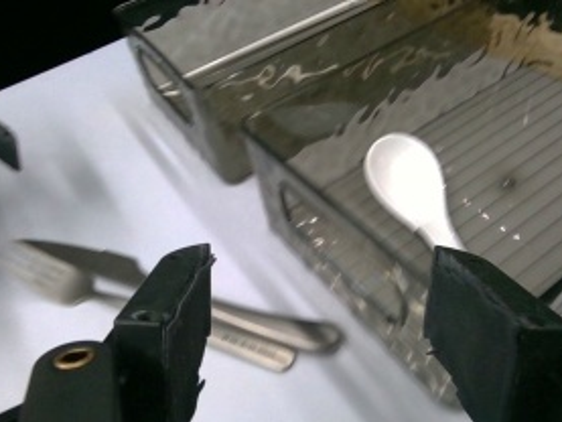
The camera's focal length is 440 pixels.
Prompt: I'm curious how wide the white spoon near x=402, y=167 is. I need it in centimeters.
Response: About 3.8 centimeters

Prompt: Work out how far the knife near x=307, y=335 is from the thin metal utensil near x=55, y=278. I need it in centimeters.
Response: About 16.1 centimeters

Prompt: So how far away from us is the white spoon near x=402, y=167 in this picture in centimeters?
Response: About 26.2 centimeters

Prompt: Estimate how far from the lens the knife near x=307, y=335 is. I need it in centimeters.
Response: About 21.7 centimeters

